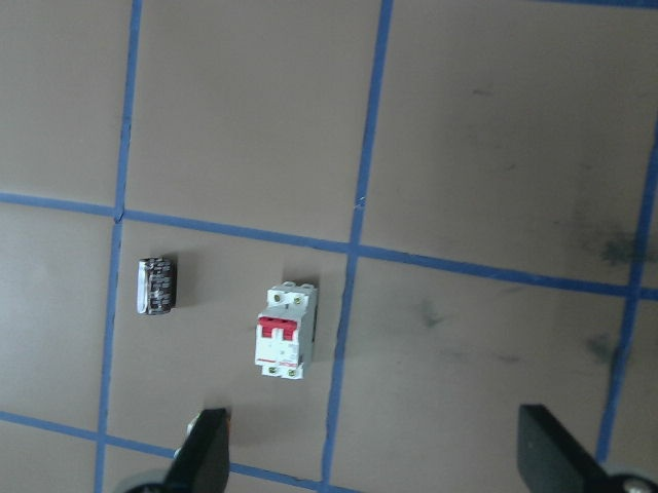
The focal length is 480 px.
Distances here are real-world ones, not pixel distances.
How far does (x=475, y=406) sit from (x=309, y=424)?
0.516ft

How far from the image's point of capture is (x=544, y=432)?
12.7 centimetres

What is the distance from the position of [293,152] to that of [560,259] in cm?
25.7

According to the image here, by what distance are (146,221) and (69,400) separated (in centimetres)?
21.1

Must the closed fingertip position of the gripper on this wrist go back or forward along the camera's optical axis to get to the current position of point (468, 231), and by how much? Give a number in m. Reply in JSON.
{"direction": "forward", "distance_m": 0.264}

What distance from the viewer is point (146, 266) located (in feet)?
1.456

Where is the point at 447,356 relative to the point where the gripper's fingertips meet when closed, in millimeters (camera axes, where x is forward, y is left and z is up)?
(276, -93, -44)

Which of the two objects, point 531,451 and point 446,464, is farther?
point 446,464

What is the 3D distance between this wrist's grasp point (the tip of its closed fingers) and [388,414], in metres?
0.308

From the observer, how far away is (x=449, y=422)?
0.440 metres

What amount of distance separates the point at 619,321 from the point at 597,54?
228 mm

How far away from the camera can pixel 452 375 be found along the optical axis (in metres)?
0.437

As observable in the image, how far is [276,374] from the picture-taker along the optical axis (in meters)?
0.420

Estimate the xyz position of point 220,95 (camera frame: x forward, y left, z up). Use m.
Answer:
(0.450, 0.107, 0.143)

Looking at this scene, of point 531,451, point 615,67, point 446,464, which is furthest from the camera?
point 446,464

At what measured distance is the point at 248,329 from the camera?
0.464 metres

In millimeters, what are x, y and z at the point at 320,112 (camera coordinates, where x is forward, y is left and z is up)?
(437, 12, 122)

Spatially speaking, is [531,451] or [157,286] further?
[157,286]

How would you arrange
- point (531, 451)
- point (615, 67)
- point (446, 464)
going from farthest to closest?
point (446, 464) → point (615, 67) → point (531, 451)

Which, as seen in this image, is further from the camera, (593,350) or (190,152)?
(190,152)

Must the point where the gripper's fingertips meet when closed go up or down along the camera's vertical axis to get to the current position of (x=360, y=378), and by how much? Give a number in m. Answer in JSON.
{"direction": "down", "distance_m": 0.068}

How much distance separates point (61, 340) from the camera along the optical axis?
19.56 inches

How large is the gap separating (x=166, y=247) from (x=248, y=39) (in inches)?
8.42

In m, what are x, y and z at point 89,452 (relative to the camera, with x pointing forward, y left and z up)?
(0.502, 0.258, -0.220)

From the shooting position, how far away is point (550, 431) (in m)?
0.126

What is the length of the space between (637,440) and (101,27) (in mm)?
628

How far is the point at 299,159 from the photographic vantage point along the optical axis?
1.454ft
